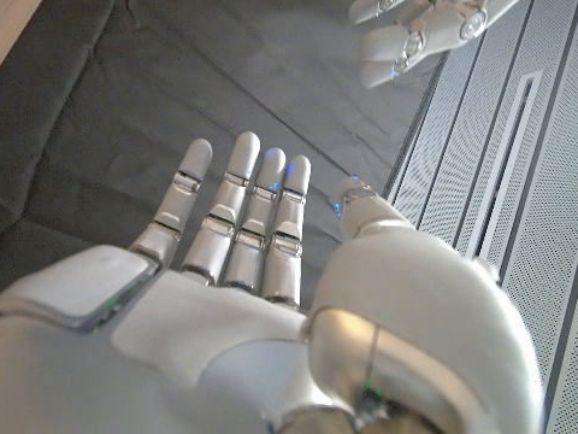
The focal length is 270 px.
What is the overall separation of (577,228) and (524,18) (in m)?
1.030

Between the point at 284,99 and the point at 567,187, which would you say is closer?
the point at 284,99

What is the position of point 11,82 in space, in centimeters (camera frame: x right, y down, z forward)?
(-41.3, -18.5, 36.1)

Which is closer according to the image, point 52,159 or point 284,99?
point 52,159

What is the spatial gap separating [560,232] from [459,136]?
613 millimetres

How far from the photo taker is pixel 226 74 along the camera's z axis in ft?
1.778

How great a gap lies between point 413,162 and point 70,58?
1.624 m

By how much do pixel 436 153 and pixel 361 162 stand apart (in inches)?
38.77

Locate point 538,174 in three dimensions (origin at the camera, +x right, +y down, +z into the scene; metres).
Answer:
(0.971, -0.152, 1.176)

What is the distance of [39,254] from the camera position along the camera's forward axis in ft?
1.298

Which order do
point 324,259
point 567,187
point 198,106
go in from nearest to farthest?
point 198,106, point 324,259, point 567,187

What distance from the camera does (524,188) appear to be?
1.192 metres

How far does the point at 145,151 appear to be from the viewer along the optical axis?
0.470 m

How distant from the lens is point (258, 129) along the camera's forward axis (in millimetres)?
592

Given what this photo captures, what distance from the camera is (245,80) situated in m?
0.564

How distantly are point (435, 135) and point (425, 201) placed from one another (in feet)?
1.216

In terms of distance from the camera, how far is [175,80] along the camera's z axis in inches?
19.25

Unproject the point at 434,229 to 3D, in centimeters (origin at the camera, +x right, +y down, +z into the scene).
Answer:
(69.7, 6.0, 139.3)

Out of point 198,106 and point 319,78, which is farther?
point 319,78

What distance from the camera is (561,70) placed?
1261 millimetres

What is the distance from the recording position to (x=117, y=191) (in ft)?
1.480

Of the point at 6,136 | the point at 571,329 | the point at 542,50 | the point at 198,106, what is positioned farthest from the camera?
the point at 542,50

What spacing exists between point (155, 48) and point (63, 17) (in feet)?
0.445
